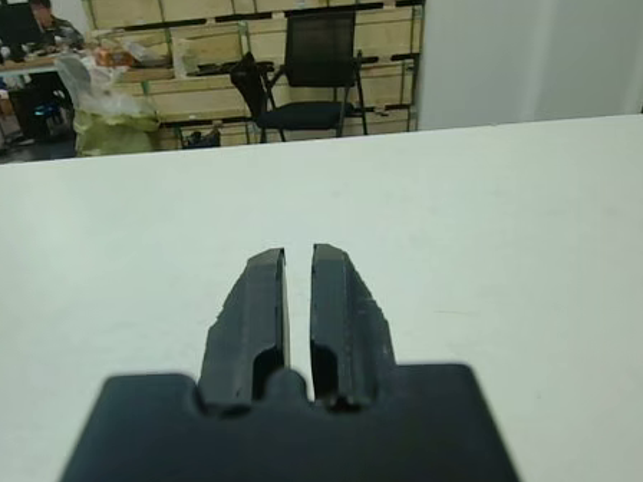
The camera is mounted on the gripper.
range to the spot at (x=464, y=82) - 2.46 m.
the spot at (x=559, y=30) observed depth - 2.29 m.
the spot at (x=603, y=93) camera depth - 2.39 m.
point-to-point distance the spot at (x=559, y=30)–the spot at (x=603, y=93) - 0.42 m.
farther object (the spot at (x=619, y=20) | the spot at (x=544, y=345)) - The spot at (x=619, y=20).
